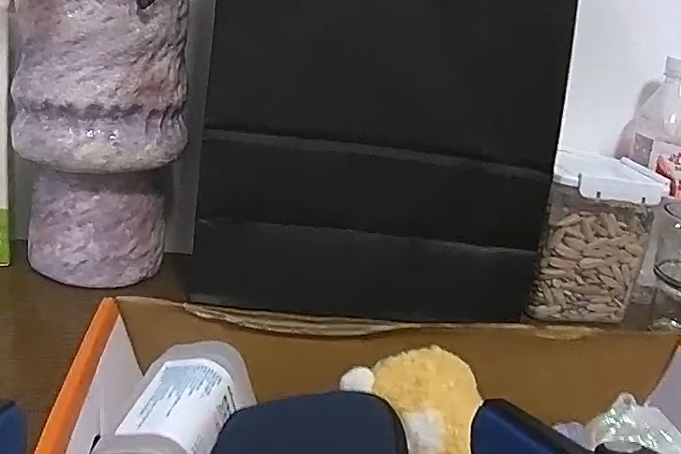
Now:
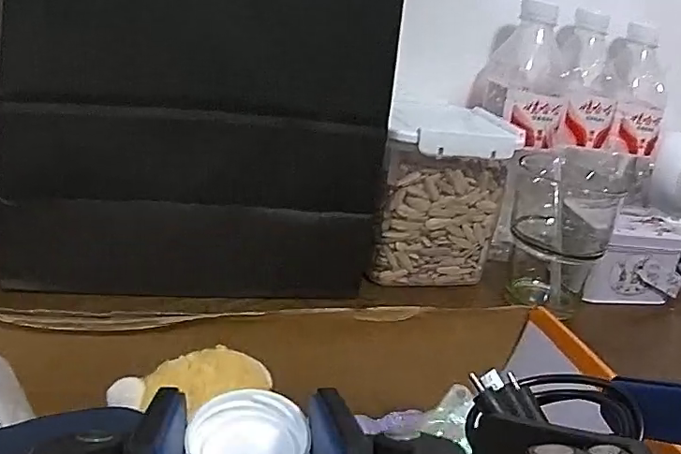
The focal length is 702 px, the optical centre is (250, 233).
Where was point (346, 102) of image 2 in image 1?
[517, 146]
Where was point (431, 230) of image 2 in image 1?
[584, 269]
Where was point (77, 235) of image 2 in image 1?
[267, 256]
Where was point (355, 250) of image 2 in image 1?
[520, 284]
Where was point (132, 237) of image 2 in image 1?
[318, 261]
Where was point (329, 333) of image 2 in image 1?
[513, 348]
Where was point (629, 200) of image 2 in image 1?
out of view
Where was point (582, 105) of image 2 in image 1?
out of view
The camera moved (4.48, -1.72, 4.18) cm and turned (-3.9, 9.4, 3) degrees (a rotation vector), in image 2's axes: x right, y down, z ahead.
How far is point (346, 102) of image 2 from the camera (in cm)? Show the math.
In image 1: (517, 146)
Lens distortion: too large to triangulate
Depth: about 44.4 cm
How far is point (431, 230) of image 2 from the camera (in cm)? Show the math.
In image 1: (584, 269)
Lens distortion: too large to triangulate
Depth: about 50.0 cm
